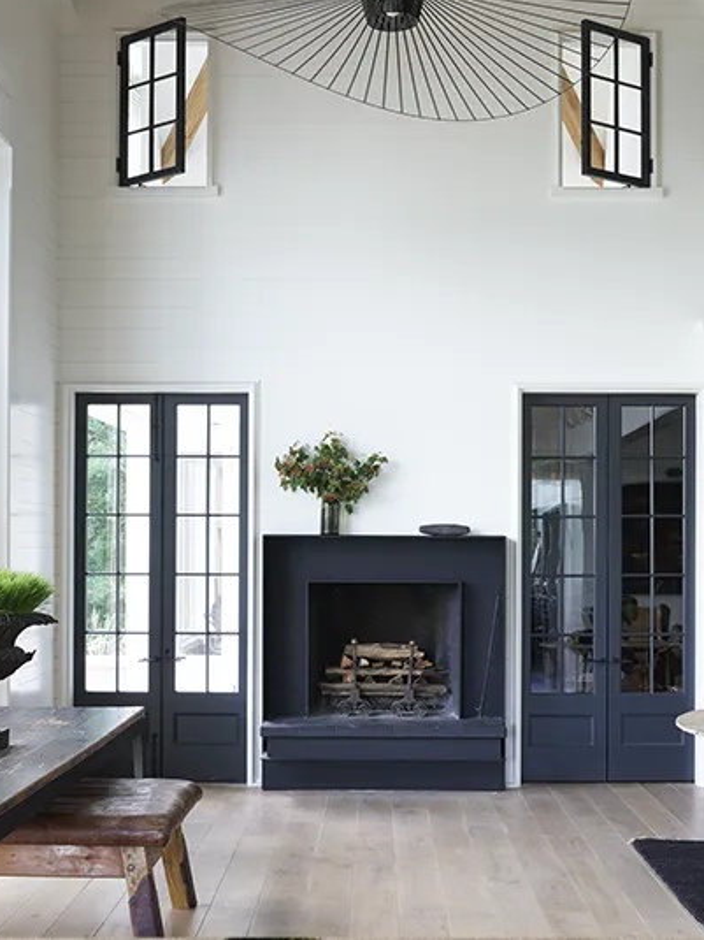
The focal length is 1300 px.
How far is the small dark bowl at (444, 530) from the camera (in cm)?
744.1
